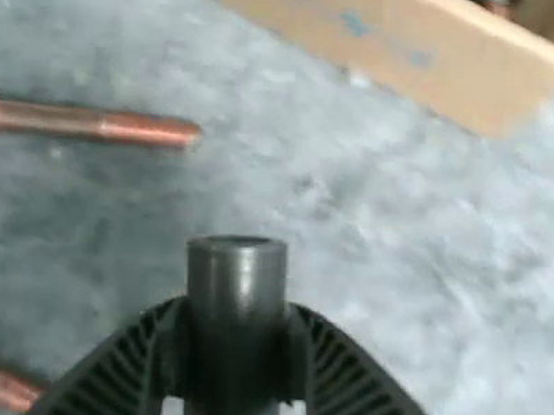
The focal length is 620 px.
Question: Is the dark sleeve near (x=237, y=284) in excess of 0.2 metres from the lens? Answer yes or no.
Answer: no

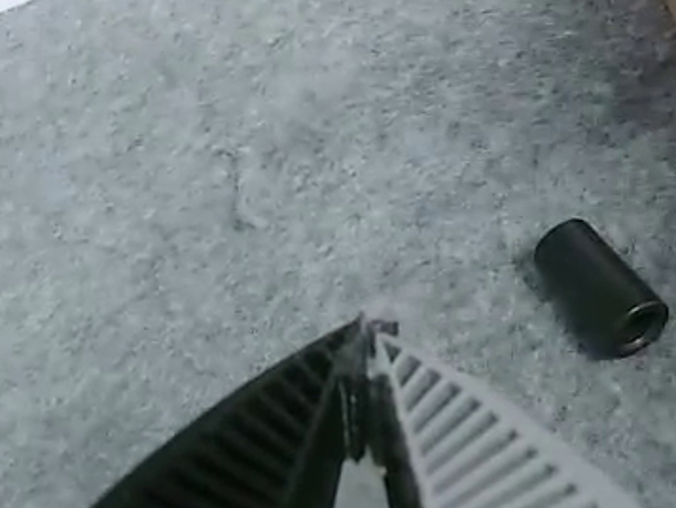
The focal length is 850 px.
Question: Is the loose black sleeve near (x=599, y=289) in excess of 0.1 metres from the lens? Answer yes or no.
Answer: yes

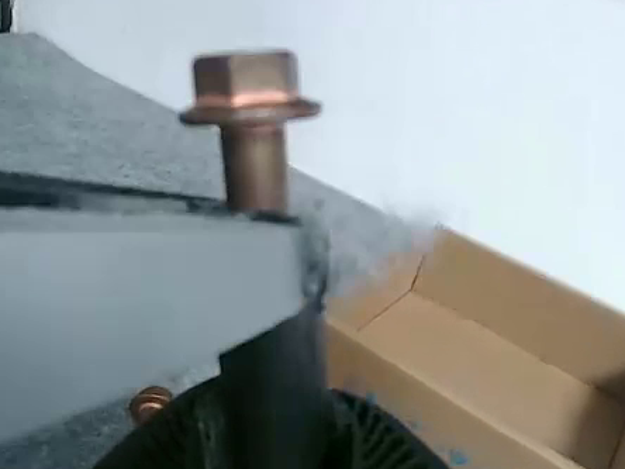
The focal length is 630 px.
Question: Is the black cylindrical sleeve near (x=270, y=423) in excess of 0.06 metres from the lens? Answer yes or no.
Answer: yes

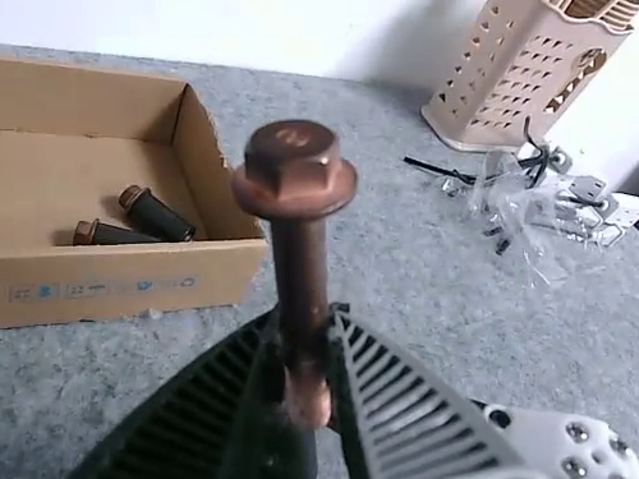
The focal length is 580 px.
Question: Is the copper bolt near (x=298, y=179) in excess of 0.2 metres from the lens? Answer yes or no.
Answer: no

